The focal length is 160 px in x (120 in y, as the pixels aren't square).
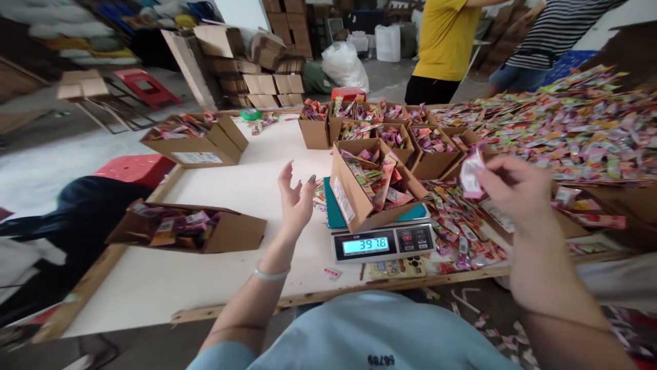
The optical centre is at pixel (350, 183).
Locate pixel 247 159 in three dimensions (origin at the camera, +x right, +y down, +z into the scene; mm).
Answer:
(-455, -141, 722)

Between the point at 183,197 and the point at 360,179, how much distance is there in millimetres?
674

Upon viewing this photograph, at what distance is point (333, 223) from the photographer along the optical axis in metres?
0.405

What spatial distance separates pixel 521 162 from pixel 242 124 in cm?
114.4

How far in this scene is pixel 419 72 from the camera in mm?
922

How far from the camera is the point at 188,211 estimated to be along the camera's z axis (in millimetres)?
389

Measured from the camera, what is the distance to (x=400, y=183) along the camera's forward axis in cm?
31.8

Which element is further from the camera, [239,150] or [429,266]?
[239,150]

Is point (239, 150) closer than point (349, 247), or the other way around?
point (349, 247)

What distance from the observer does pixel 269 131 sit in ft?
2.891

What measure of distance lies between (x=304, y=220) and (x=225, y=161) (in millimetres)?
624

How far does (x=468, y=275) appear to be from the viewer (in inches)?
16.15

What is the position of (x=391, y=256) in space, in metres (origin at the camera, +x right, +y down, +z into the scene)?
(0.105, 0.248, 0.419)

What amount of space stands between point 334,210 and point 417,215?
218mm

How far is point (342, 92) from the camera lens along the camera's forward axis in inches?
64.26

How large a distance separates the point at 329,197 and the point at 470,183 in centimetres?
31.9

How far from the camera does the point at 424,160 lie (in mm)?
539

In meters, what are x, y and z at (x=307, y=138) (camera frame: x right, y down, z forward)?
(-0.186, -0.254, 0.699)

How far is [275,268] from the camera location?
26.1 centimetres

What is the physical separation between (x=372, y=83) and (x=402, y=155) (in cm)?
310.2
